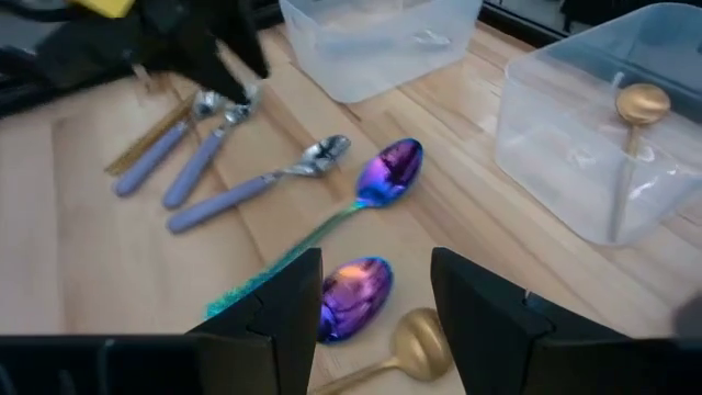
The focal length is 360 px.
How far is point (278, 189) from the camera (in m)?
0.31
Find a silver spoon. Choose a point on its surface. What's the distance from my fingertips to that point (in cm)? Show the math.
Where the fingertips would meet: at (383, 259), depth ≈ 10.9 cm
Silver spoon: at (323, 154), depth ≈ 31.0 cm
Ahead = object depth - fingertip depth = 31.0 - 10.9 = 20.1 cm
Right of the fingertips ≈ -3.3 cm
Down from the fingertips ≈ -5.7 cm
Total distance = √(ahead² + right² + down²) = √(20.1² + (-3.3)² + (-5.7)²) = 21.2 cm
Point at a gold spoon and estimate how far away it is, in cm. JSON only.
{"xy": [422, 358], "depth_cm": 19.6}
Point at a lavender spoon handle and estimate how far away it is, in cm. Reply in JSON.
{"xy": [135, 176], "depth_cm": 32.2}
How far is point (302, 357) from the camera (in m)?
0.08
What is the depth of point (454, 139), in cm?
32.9
